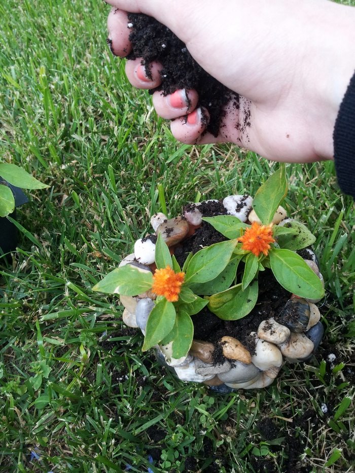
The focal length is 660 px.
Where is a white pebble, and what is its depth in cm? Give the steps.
Pixel: (238, 206)
Opposite edges: (223, 199), (250, 210)
Size in the image = √((250 - 223)² + (210 - 199)²) = 29 px
Physical size ≈ 2.7 cm
Distance = focal length · physical size / size in the image = 660 · 2.7 / 29 = 61.4 cm
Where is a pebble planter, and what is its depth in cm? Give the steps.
Pixel: (232, 349)
Opposite edges: (151, 219), (280, 368)
Size in the image = √((280 - 151)² + (368 - 219)²) = 197 px
Physical size ≈ 17.2 cm
Distance = focal length · physical size / size in the image = 660 · 17.2 / 197 = 57.6 cm
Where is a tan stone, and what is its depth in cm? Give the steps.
Pixel: (235, 350)
Opposite edges: (220, 338), (251, 362)
Size in the image = √((251 - 220)² + (362 - 338)²) = 39 px
Physical size ≈ 3.3 cm
Distance = focal length · physical size / size in the image = 660 · 3.3 / 39 = 55.8 cm
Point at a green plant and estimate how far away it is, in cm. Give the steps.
Pixel: (218, 273)
Opposite edges: (95, 289), (308, 230)
Size in the image = √((308 - 95)² + (289 - 230)²) = 221 px
Physical size ≈ 18.5 cm
Distance = focal length · physical size / size in the image = 660 · 18.5 / 221 = 55.2 cm
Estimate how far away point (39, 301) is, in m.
0.709
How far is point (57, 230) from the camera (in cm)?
75.3
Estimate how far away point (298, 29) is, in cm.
57.7
